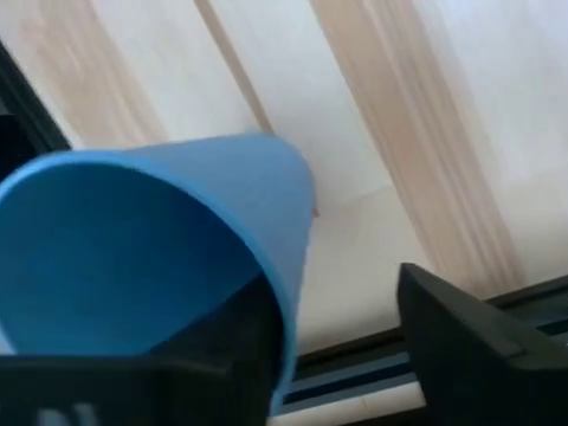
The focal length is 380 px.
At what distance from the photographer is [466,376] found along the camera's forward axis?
0.07m

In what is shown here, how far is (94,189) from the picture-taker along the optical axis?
0.385 ft

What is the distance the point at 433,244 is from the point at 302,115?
0.08m

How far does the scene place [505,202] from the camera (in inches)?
6.29

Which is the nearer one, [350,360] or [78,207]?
[78,207]

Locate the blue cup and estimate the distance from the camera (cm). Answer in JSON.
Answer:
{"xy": [136, 247], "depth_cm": 13.7}

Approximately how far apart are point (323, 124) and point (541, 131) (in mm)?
88

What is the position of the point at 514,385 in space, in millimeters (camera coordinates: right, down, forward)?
(35, 27, 57)

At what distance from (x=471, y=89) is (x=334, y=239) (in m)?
0.09

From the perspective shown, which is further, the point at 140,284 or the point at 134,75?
the point at 134,75

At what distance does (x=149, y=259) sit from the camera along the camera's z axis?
140mm

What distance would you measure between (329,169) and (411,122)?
1.61 inches

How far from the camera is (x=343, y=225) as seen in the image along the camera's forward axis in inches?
7.22

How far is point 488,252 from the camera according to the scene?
0.556 feet

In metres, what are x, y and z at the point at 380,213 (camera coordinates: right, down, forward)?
(0.045, 0.000, 0.176)

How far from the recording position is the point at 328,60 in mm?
159

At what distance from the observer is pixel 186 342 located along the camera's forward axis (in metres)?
0.06

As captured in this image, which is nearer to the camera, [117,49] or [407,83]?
[407,83]
